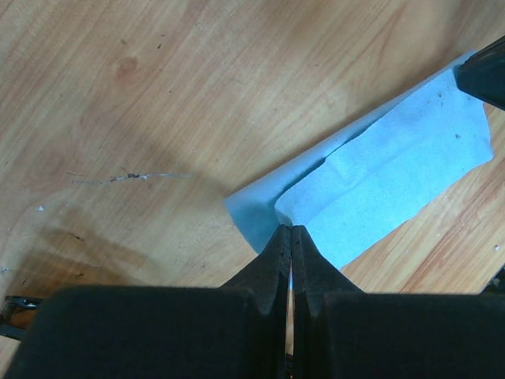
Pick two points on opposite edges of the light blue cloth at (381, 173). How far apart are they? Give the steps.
Physical span ≈ 13.8 cm
Opposite edges: (256, 249), (484, 112)
Span in the image = sqrt((484 - 256)^2 + (249 - 112)^2) = 266 px
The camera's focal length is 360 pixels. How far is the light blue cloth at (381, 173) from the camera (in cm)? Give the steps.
Depth = focal length * physical span / span in the image = 360 * 13.8 / 266 = 18.7 cm
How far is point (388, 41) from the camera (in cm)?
16.0
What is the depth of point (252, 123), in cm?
15.2
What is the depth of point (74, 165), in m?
0.135
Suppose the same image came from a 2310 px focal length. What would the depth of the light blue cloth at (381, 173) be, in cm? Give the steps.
Depth = focal length * physical span / span in the image = 2310 * 13.8 / 266 = 119.8 cm
